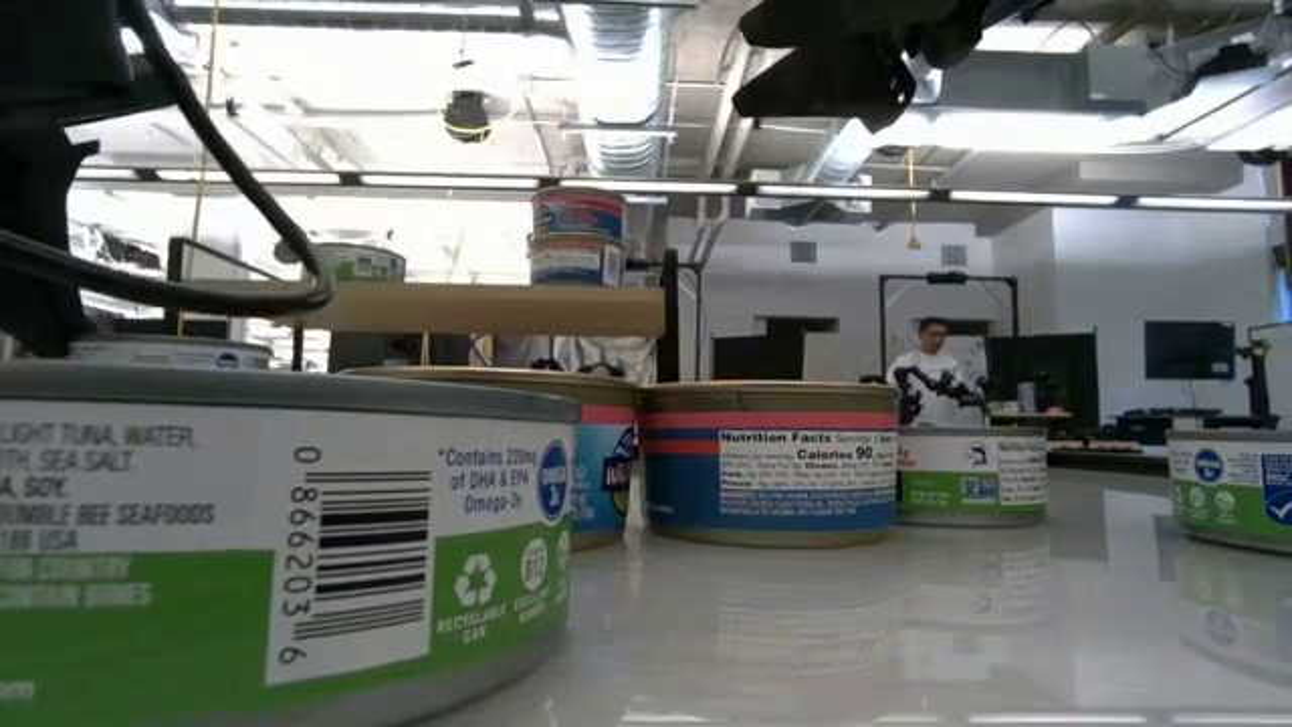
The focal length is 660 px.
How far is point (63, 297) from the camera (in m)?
0.255
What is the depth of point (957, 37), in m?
0.289
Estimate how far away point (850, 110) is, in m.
0.325
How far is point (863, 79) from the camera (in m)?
0.322
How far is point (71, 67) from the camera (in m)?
0.197
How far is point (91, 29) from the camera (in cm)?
20.0
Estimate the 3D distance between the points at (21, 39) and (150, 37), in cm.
4.3
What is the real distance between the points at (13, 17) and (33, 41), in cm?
0.7
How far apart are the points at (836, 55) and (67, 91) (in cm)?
30.3
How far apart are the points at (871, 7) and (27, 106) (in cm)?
27.2
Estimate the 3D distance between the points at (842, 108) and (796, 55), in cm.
3.4
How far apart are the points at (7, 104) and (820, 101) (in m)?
0.300
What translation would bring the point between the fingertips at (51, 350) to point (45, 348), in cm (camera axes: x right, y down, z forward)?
0.4, -0.1, -0.7
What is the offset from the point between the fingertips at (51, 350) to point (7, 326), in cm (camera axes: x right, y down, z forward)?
-0.2, -0.9, -1.6
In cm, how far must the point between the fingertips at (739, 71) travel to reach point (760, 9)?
3.5
